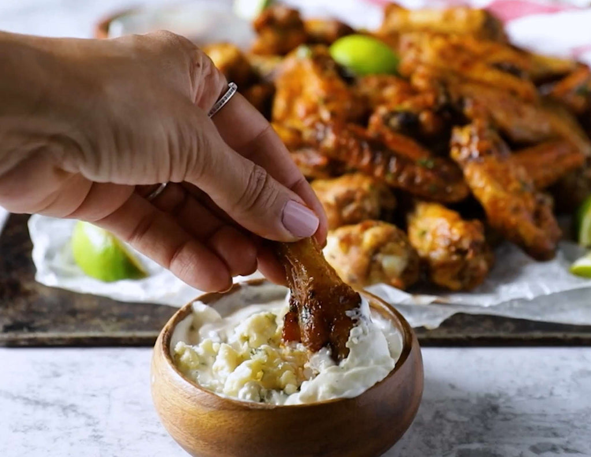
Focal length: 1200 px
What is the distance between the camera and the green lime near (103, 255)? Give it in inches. Approximately 24.7 in.
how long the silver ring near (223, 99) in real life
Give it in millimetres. Approximately 18 mm.
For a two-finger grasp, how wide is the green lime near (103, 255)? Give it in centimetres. Approximately 2.5 cm.
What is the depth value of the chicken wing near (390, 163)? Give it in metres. Approximately 0.641 m.
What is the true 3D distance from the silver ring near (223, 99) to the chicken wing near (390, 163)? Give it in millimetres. Approximately 152 mm.
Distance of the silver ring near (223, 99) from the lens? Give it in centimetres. Approximately 51.4 cm.
